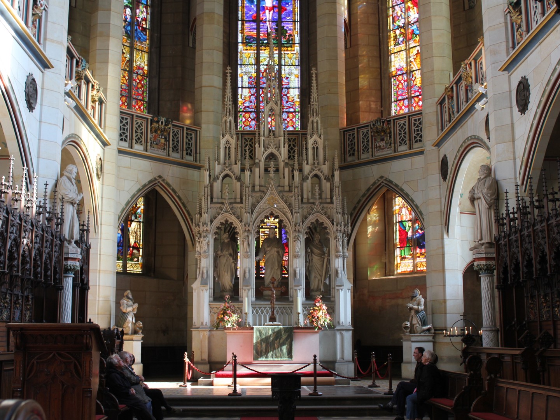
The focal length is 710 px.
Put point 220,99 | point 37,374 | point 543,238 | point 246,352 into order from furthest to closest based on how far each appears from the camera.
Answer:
point 220,99, point 246,352, point 543,238, point 37,374

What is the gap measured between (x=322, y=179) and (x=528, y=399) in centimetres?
1193

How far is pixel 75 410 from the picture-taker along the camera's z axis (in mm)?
6318

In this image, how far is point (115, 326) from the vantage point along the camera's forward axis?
17.3 meters

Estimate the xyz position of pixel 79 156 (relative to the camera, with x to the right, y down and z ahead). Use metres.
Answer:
(-4.48, -1.20, 15.88)

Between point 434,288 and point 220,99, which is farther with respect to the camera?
point 220,99

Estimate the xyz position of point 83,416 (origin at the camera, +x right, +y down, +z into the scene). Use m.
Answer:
(-1.75, 1.84, 6.31)

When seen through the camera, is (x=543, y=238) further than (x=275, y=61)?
No

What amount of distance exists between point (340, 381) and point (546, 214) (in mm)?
7027

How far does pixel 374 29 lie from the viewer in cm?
2314

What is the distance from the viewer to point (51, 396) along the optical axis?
251 inches

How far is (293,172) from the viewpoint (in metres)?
19.1

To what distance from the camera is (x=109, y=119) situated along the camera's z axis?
1827 cm

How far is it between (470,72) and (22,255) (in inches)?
395

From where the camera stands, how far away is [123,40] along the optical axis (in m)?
21.7

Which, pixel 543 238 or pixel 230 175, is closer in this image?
pixel 543 238

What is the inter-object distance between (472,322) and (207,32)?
1124cm

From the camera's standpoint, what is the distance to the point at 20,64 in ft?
39.6

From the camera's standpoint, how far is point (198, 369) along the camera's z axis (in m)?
16.0

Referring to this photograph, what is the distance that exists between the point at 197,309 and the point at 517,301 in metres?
8.57

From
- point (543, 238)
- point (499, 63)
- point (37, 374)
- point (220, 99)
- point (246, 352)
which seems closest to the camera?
point (37, 374)

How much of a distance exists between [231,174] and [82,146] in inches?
165

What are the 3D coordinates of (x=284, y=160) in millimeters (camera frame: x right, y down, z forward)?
(107, -1304, 18672)
